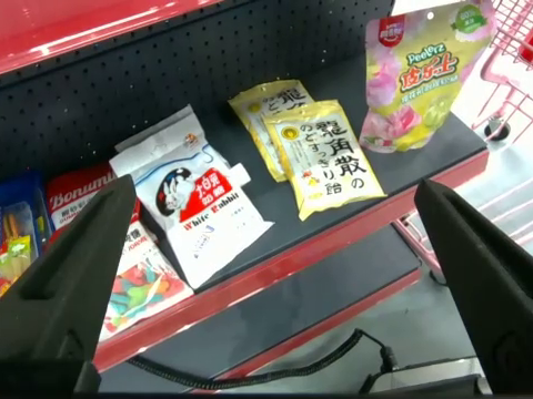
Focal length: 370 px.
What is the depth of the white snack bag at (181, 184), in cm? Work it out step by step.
Actual size: about 20.8 cm
Endpoints: (148, 137), (233, 258)
Size in pixels = sqrt((233 - 148)^2 + (258 - 137)^2) = 148 px
Distance from the camera = focal length * actual size / size in pixels = 370 * 20.8 / 148 = 52.0 cm
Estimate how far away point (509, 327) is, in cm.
8.3
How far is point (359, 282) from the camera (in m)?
0.890
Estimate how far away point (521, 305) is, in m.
0.079
